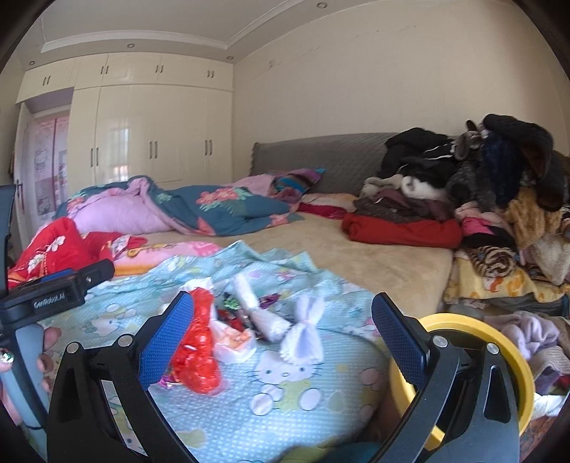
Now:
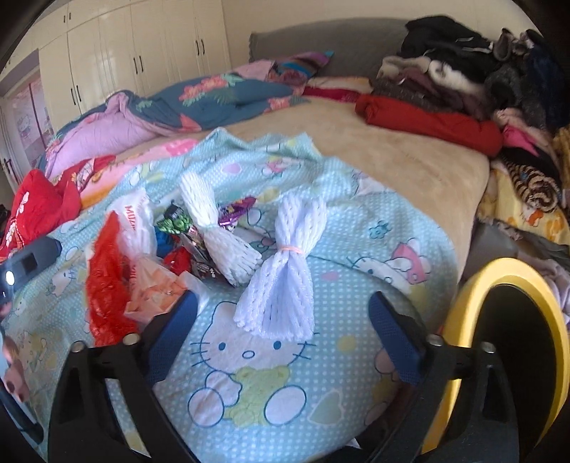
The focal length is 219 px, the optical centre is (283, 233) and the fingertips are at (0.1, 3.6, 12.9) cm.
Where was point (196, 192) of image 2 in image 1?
[245, 287]
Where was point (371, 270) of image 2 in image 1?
[351, 331]
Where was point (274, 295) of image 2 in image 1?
[300, 341]
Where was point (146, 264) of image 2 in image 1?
[217, 324]
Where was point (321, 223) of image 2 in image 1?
[321, 309]
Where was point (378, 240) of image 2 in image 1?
[354, 318]
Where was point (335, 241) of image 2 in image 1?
[329, 319]
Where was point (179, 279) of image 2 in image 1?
[244, 332]
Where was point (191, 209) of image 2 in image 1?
[242, 296]
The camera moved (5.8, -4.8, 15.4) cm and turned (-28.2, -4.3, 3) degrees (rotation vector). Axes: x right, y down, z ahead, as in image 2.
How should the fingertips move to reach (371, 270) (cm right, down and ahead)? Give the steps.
Same point in image 1: (351, 331)
Lens distortion: too large to triangulate
Depth ≈ 18.6 cm
Right of the camera ≈ 7.9 cm
Down from the camera ≈ 3.3 cm
Offset = (right, down, depth) − fingertips = (7.9, 3.3, 18.6) − (0.1, 3.6, 12.9) = (7.8, -0.3, 5.7) cm
Would the fingertips close on that exact spot? no
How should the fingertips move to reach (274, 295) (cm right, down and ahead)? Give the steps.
Same point in image 1: (300, 341)
Lens distortion: too large to triangulate
Depth ≈ 16.6 cm
Right of the camera = (x − centre x) × depth / focal length = (274 − 283) × 16.6 / 219 = -0.7 cm
Down from the camera = (y − centre y) × depth / focal length = (295 − 233) × 16.6 / 219 = 4.7 cm
Offset = (right, down, depth) − fingertips = (-0.7, 4.7, 16.6) − (0.1, 3.6, 12.9) = (-0.8, 1.1, 3.7) cm
Would the fingertips close on that exact spot? no
